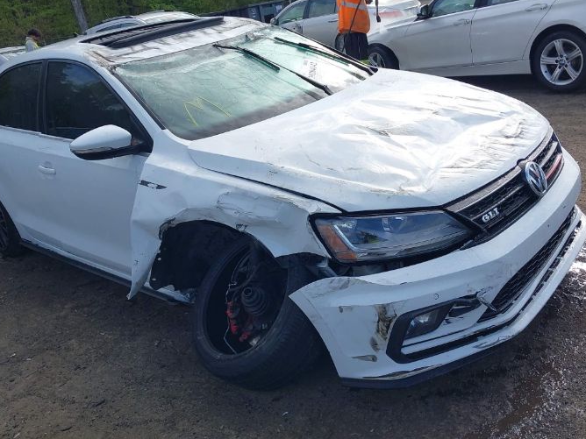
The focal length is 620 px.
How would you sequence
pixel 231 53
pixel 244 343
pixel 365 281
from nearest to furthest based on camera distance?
pixel 365 281 < pixel 244 343 < pixel 231 53

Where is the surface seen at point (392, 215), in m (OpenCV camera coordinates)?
(0.40, -0.02, 2.47)

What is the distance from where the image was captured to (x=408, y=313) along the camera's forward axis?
2.38 meters

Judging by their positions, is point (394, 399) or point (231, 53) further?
point (231, 53)

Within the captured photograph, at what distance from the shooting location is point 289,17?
12.8 metres

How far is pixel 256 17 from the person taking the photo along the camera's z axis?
23065 millimetres

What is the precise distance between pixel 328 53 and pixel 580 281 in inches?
88.8

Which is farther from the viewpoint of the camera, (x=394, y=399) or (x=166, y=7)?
(x=166, y=7)

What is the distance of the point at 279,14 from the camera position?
1286 centimetres

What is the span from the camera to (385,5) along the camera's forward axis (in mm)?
11458

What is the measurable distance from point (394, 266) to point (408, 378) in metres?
0.45

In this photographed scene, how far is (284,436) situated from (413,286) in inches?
35.9

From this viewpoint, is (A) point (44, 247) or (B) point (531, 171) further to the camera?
(A) point (44, 247)

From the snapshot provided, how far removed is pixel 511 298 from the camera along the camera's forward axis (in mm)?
2619

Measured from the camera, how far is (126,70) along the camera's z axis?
11.6 feet

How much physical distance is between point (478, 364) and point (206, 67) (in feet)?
7.42

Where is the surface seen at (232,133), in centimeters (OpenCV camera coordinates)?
(-31, -44, 313)

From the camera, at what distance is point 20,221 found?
15.1ft

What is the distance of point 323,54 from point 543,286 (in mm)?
2317

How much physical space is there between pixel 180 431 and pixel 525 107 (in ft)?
8.35

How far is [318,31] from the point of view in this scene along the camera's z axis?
480 inches

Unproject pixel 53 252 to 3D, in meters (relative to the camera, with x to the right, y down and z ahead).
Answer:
(-1.71, 0.24, 4.40)

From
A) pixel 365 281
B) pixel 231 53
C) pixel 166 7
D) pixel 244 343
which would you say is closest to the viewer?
pixel 365 281
